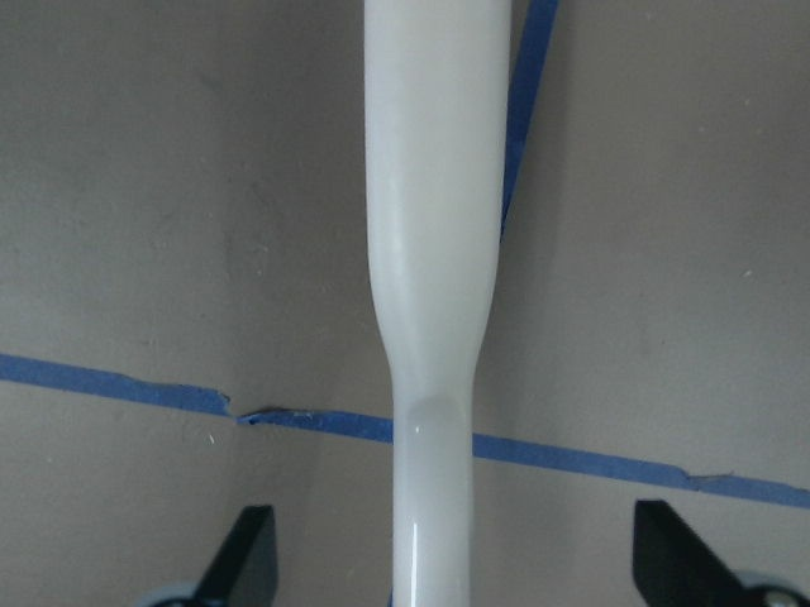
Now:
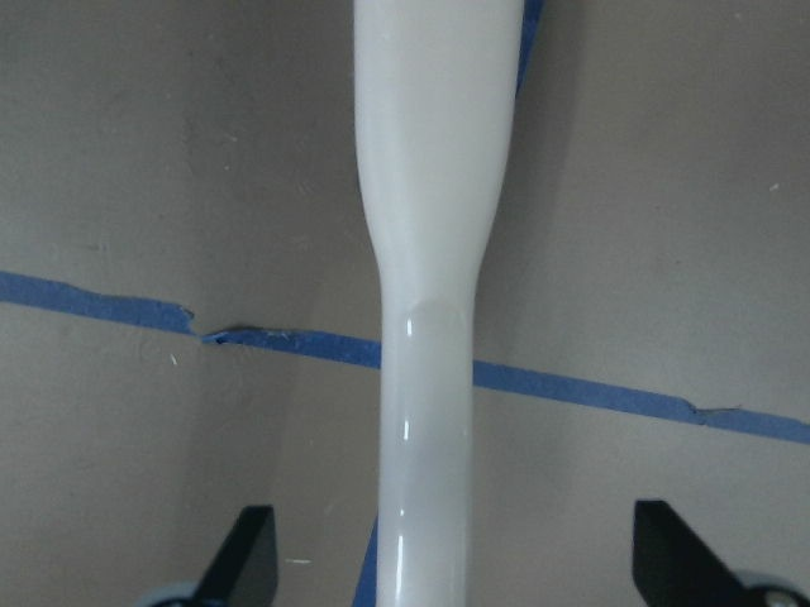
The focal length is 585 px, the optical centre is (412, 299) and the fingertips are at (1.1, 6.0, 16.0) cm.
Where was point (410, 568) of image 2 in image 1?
out of view
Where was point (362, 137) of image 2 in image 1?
[372, 246]
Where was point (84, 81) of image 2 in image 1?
[140, 205]
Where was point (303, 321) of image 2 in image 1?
[325, 403]
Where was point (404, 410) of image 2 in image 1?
[412, 482]
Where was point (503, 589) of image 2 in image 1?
out of view
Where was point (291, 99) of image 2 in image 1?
[314, 214]
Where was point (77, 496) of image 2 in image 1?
[124, 562]
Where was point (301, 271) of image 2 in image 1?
[324, 359]
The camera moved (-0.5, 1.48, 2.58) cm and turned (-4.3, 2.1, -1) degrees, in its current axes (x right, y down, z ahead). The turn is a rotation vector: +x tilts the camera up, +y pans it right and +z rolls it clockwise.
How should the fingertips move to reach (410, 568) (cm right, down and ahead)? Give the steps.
Same point in image 1: out of view, so can't triangulate
Depth by eye: about 14.3 cm
Right of the camera = (x - centre x) * depth / focal length = (410 - 412) * 14.3 / 585 = 0.0 cm
Down from the camera = (y - centre y) * depth / focal length = (568 - 299) * 14.3 / 585 = 6.6 cm
From the fingertips = (right, down, depth) - fingertips = (0.0, 6.6, 14.3) - (1.1, 6.0, 16.0) = (-1.1, 0.6, -1.7) cm
Between the fingers? yes
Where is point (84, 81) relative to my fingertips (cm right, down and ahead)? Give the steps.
Same point in image 1: (140, 205)
Lens distortion: small
Corrected for the turn = (140, 205) rotated by (4.3, -2.1, 1) degrees = (111, 152)
Disparity in y = 152 - 81 = 71 px
Pixels from centre = 152 - 299 = -147 px
Depth = (focal length * move down - pixels from centre * move ahead) / disparity = (585 * 1.48 - (-147) * 2.58) / 71 = (865.8 - (-379.26)) / 71 = 1245.06 / 71 = 17.5 cm
Right of the camera = (x - centre x) * depth / focal length = (84 - 412) * 17.5 / 585 = -9.8 cm
Down from the camera = (y - centre y) * depth / focal length = (81 - 299) * 17.5 / 585 = -6.5 cm
From the fingertips = (right, down, depth) - fingertips = (-9.8, -6.5, 17.5) - (1.1, 6.0, 16.0) = (-10.9, -12.5, 1.5) cm
Between the fingers? no
